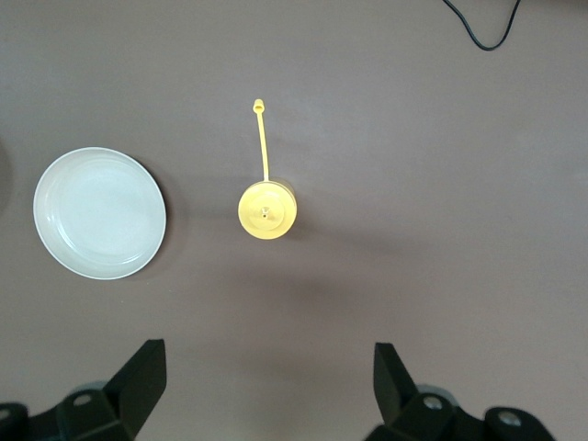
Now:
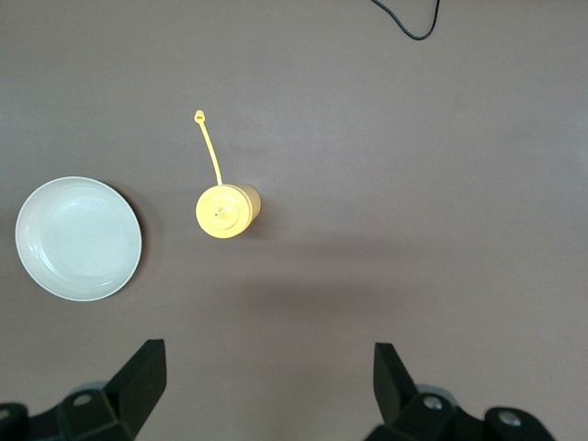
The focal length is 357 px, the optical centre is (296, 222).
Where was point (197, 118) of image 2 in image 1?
[256, 107]
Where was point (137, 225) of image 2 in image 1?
[162, 206]
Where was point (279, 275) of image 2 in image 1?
[304, 277]
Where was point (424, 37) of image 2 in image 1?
[492, 48]
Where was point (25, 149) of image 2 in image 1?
[53, 111]
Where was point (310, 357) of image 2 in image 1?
[324, 365]
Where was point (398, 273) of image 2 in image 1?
[426, 291]
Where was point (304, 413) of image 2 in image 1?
[309, 420]
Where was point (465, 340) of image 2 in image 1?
[484, 367]
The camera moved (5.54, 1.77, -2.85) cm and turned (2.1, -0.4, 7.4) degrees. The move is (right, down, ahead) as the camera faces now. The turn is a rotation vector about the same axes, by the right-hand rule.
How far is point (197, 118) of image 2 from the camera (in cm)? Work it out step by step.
Match in image 1: (256, 107)
Lens distortion: small
Without the rotation = (256, 107) rotated by (-2.1, 0.4, -7.4) degrees = (245, 127)
Shift in x = 245 − 197 = 48 px
Pixels from centre = 245 − 296 = -51 px
Depth = (focal length × move right − pixels from centre × move ahead) / shift = (357 × 5.54 − (-51) × (-2.85)) / 48 = (1977.78 − 145.35) / 48 = 1832.43 / 48 = 38.2 cm
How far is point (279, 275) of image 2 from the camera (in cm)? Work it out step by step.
Match in image 1: (304, 277)
Lens distortion: small
Without the rotation = (304, 277) rotated by (-2.1, 0.4, -7.4) degrees = (314, 289)
Shift in x = 314 − 279 = 35 px
Pixels from centre = 314 − 296 = 18 px
Depth = (focal length × move right − pixels from centre × move ahead) / shift = (357 × 5.54 − 18 × (-2.85)) / 35 = (1977.78 − (-51.3)) / 35 = 2029.08 / 35 = 58.0 cm
